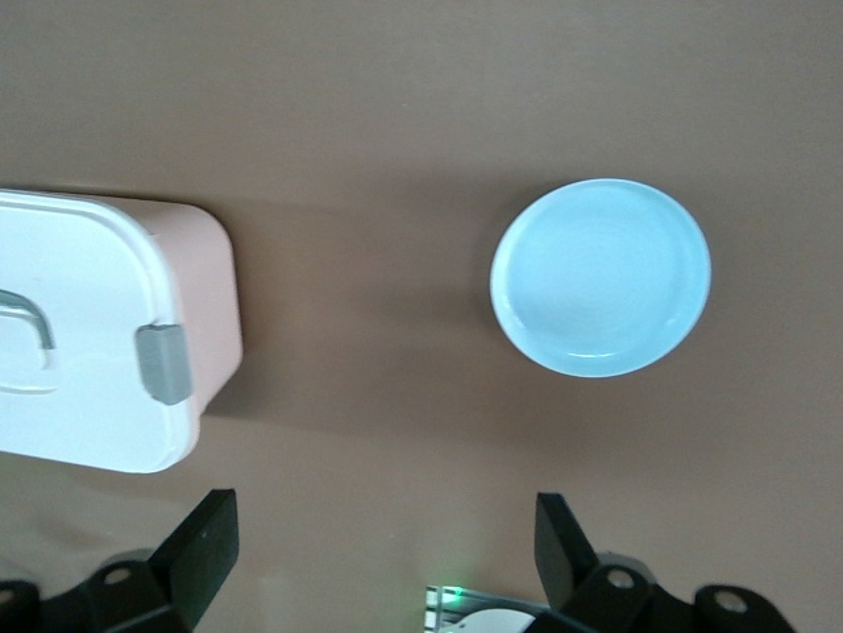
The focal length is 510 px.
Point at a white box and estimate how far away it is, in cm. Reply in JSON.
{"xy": [121, 343], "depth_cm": 39.5}
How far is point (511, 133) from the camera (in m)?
0.430
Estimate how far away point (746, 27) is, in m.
0.373
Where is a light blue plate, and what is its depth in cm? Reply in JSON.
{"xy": [601, 269], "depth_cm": 45.8}
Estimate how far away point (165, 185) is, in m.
0.505
